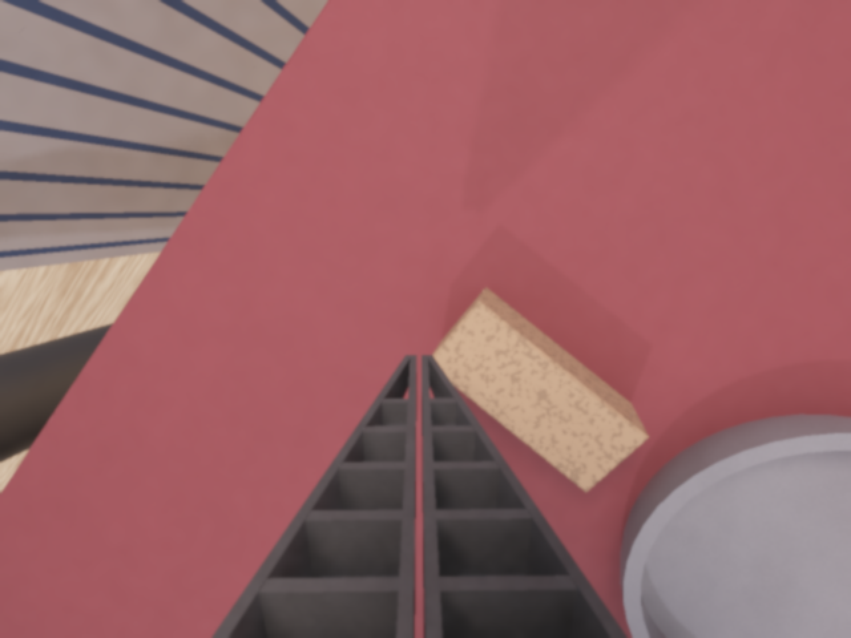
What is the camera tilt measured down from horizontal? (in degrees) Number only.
71

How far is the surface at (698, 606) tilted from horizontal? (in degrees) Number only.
0

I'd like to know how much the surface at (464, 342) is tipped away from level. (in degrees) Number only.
0

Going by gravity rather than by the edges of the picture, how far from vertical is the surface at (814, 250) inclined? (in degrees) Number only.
90

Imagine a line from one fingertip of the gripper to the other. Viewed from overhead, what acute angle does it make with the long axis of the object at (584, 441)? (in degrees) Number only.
37

